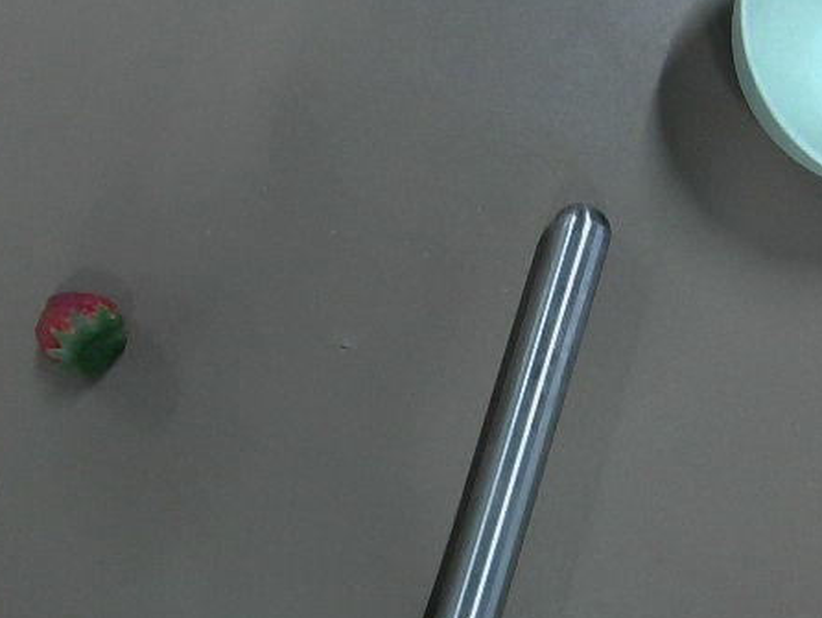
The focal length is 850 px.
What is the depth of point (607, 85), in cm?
36.1
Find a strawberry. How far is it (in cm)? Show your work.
Pixel: (80, 327)
Edge pixels: (43, 313), (122, 349)
Span in the image = sqrt((122 - 43)^2 + (349 - 313)^2) = 87 px
True span ≈ 3.2 cm
Distance = focal length * true span / span in the image = 850 * 3.2 / 87 = 31.3 cm
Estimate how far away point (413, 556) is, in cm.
34.5
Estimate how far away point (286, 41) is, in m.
0.360
